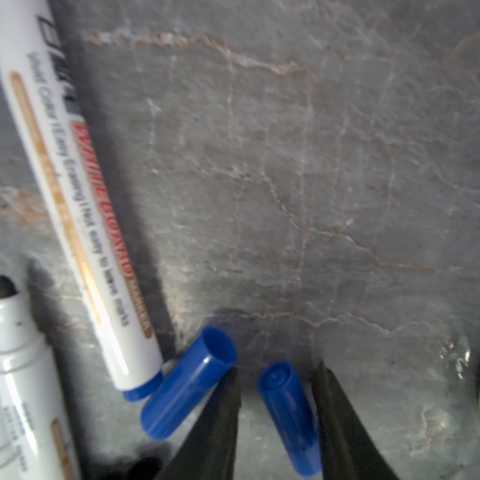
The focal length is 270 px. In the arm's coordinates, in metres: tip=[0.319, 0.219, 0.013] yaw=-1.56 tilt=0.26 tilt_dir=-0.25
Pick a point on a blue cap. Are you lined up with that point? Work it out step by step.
Blue cap: pixel (288, 415)
Where the gripper would land: (274, 384)
Error right in the image: about 0.004 m
Error up in the image: about -0.003 m
Image right, in the arm's axes = (cos(yaw), sin(yaw)) = (cos(-1.56), sin(-1.56)) = (0.011, -1.000)
Image up, in the arm's axes = (-sin(yaw), cos(yaw)) = (1.000, 0.011)
Move = error right * image right + error up * image up = 0.004 * (0.011, -1.000) + (-0.003) * (1.000, 0.011) = (-0.003, -0.004) m
Goal = tip + move = (0.319, 0.219) + (-0.003, -0.004) = (0.316, 0.215) m
Distance to move = sqrt((-0.003)^2 + (-0.004)^2) = 0.005 m
Lined up (within 0.02 m)? 0.005 < 0.02, so yes
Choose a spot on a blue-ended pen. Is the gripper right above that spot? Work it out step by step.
Blue-ended pen: pixel (76, 187)
Where the gripper would land: (274, 384)
Error right in the image: about -0.050 m
Error up in the image: about 0.066 m
Image right, in the arm's axes = (cos(yaw), sin(yaw)) = (cos(-1.56), sin(-1.56)) = (0.011, -1.000)
Image up, in the arm's axes = (-sin(yaw), cos(yaw)) = (1.000, 0.011)
Move = error right * image right + error up * image up = -0.050 * (0.011, -1.000) + 0.066 * (1.000, 0.011) = (0.065, 0.051) m
Goal = tip + move = (0.319, 0.219) + (0.065, 0.051) = (0.384, 0.270) m
Distance to move = sqrt(0.065^2 + 0.051^2) = 0.083 m
Lined up (within 0.02 m)? 0.083 >= 0.02, so no
